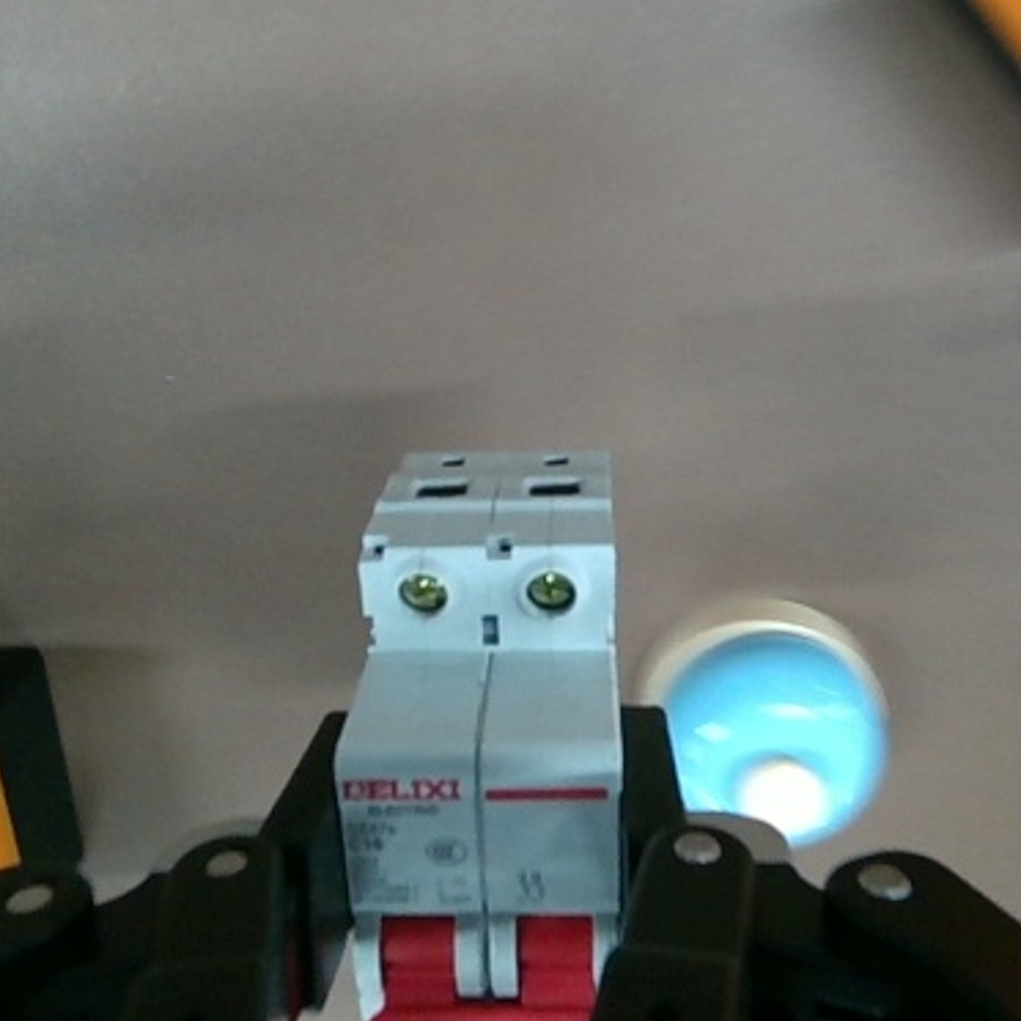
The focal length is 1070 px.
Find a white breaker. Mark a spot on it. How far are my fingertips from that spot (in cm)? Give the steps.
Where the fingertips would meet: pixel (491, 764), depth: about 16.4 cm
White breaker: pixel (478, 758), depth: about 13.0 cm
Forward = object depth - fingertip depth = 13.0 - 16.4 = -3.4 cm
Right of the fingertips: about 0.1 cm
Down from the fingertips: about -1.3 cm
Distance = sqrt(forward^2 + right^2 + down^2) = sqrt((-3.4)^2 + 0.1^2 + (-1.3)^2) = 3.6 cm
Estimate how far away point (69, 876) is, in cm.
11.3
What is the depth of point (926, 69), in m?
0.253
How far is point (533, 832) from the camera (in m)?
0.131
